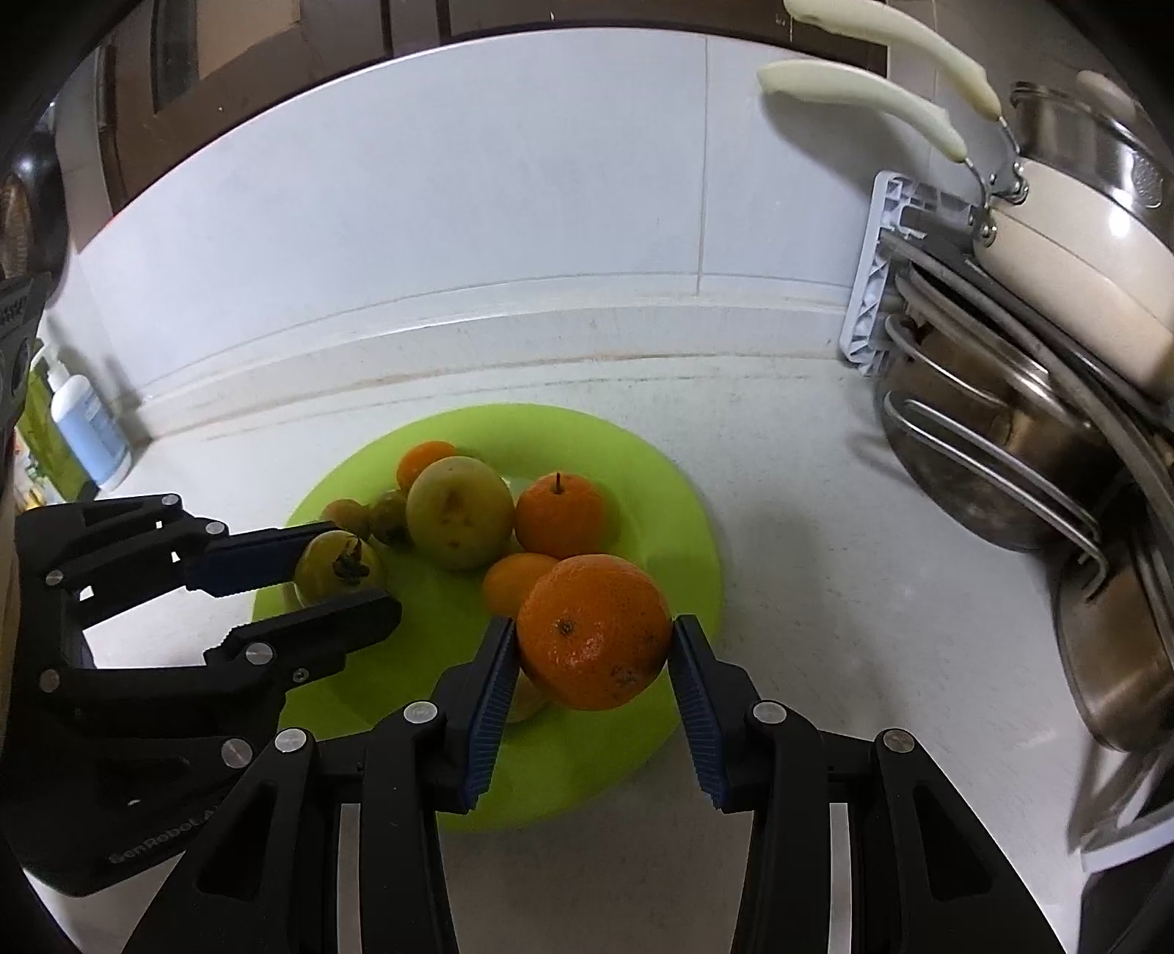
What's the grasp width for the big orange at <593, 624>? 1.5 inches.
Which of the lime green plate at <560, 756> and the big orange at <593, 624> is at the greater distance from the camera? The lime green plate.
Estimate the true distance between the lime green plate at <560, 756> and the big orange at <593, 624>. 2.7 inches.
